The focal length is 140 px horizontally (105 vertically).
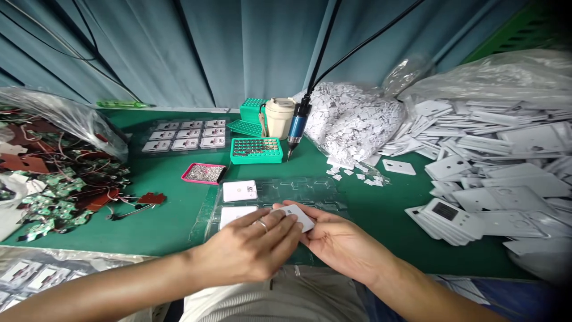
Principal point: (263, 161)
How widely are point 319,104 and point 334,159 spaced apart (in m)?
0.20

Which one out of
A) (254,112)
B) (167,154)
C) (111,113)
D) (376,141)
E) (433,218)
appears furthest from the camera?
(111,113)

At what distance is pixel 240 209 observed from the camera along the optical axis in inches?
10.91

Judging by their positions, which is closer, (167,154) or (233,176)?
(233,176)

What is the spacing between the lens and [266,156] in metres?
0.36

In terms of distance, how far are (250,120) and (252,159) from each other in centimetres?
25.3

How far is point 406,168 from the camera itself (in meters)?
0.38

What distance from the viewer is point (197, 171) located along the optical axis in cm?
36.2

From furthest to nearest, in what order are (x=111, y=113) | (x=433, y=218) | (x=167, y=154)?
(x=111, y=113) > (x=167, y=154) > (x=433, y=218)

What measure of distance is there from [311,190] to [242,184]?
0.522ft

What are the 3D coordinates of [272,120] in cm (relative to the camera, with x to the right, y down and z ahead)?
(2.6, -15.4, 39.5)

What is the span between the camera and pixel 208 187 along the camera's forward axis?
33.8 cm

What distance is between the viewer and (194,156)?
402 mm

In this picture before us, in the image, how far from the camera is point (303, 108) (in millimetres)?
255

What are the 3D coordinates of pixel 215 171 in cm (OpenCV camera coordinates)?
(-12.1, 3.2, 35.9)

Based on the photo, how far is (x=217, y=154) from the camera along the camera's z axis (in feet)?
1.34

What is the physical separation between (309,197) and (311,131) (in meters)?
0.25

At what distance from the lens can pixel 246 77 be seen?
0.51 metres

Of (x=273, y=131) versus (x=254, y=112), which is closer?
(x=273, y=131)

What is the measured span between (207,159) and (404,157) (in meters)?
0.57

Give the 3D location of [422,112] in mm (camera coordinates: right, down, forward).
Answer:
(426, -177, 377)

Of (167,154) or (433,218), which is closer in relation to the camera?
(433,218)

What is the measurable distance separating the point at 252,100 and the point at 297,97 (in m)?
0.16
